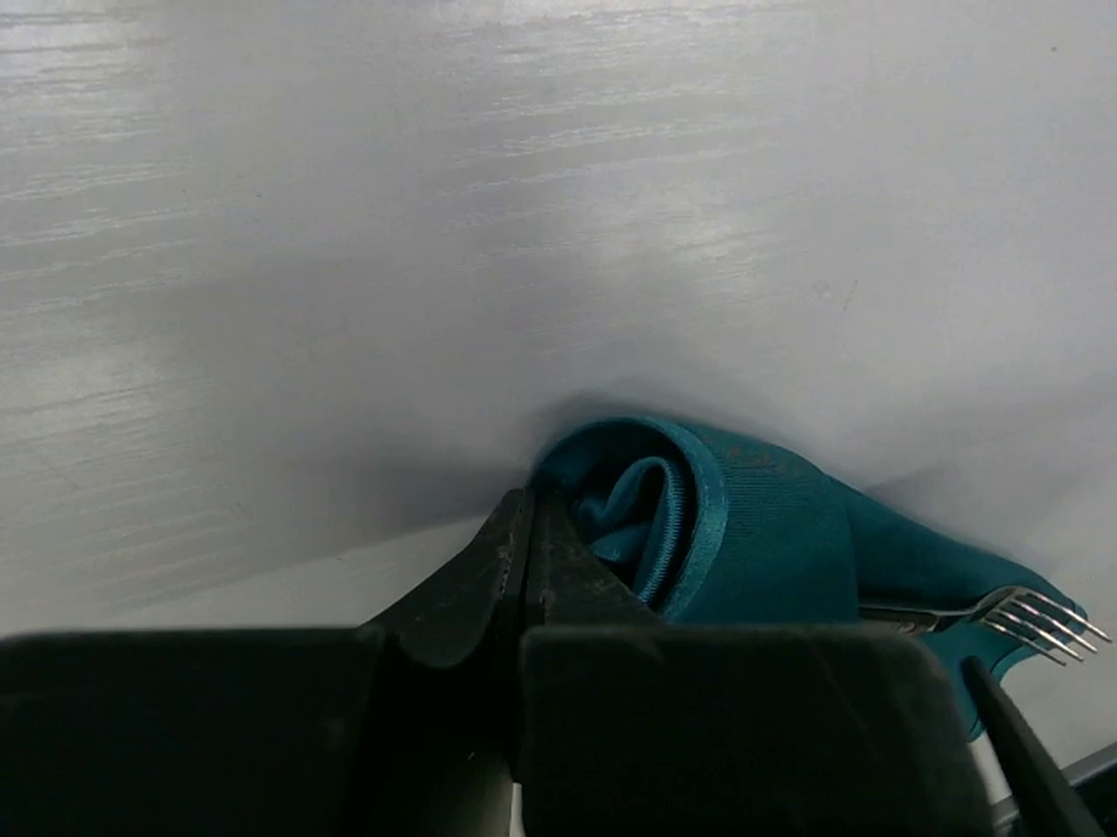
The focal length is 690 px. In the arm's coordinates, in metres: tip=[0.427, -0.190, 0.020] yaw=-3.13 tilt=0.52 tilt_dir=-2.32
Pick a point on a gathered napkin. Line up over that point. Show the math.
Gathered napkin: pixel (719, 523)
Spot straight below the gripper: (528, 488)
Offset right in the image ≈ 0.033 m
Offset up in the image ≈ -0.001 m
Image right, in the arm's axes = (cos(yaw), sin(yaw)) = (cos(-3.13), sin(-3.13)) = (-1.000, -0.012)
Image up, in the arm's axes = (-sin(yaw), cos(yaw)) = (0.012, -1.000)
Move = offset right * image right + offset up * image up = 0.033 * (-1.000, -0.012) + (-0.001) * (0.012, -1.000) = (-0.033, 0.001) m
Target = tip + move = (0.427, -0.190) + (-0.033, 0.001) = (0.394, -0.189) m
Distance to move = sqrt((-0.033)^2 + 0.001^2) = 0.033 m
Already lined up (within 0.02 m)? 0.033 >= 0.02, so no
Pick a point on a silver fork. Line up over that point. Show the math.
Silver fork: pixel (1021, 614)
Spot straight below the gripper: (528, 488)
Offset right in the image ≈ 0.190 m
Offset up in the image ≈ -0.102 m
Image right, in the arm's axes = (cos(yaw), sin(yaw)) = (cos(-3.13), sin(-3.13)) = (-1.000, -0.012)
Image up, in the arm's axes = (-sin(yaw), cos(yaw)) = (0.012, -1.000)
Move = offset right * image right + offset up * image up = 0.190 * (-1.000, -0.012) + (-0.102) * (0.012, -1.000) = (-0.191, 0.100) m
Target = tip + move = (0.427, -0.190) + (-0.191, 0.100) = (0.236, -0.090) m
Distance to move = sqrt((-0.191)^2 + 0.100^2) = 0.216 m
Already lined up (within 0.02 m)? 0.216 >= 0.02, so no
